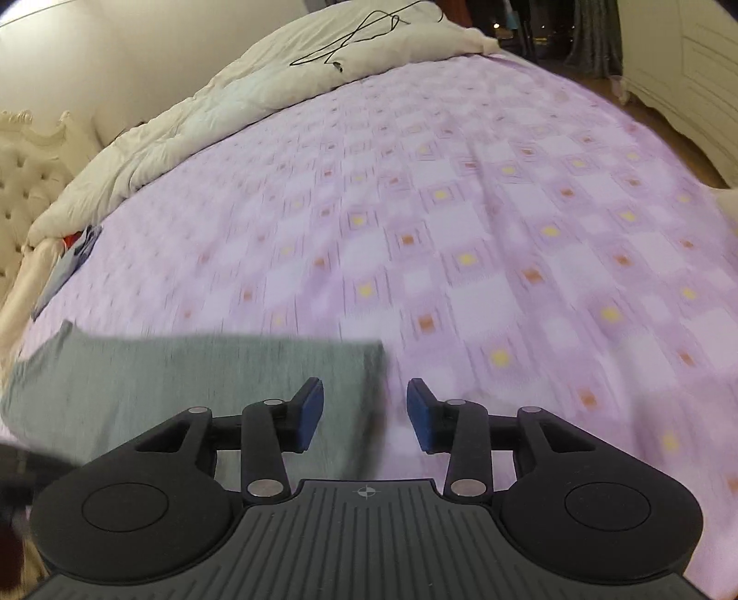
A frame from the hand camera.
Question: Taking the cream duvet located at (258, 96) as the reference, how far behind it is the surface at (75, 230) in depth?
(A) 4.0 inches (B) 7.2 inches
Answer: B

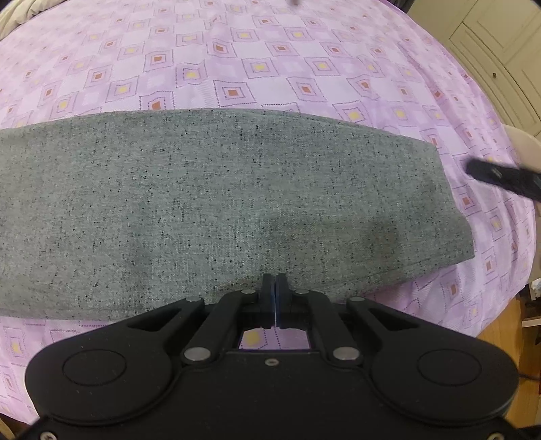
Question: Taking the pants located at (216, 210) as the reference, how far behind it is the purple patterned bedsheet located at (270, 64) in depth?
(A) 4.6 inches (B) 6.8 inches
Answer: A

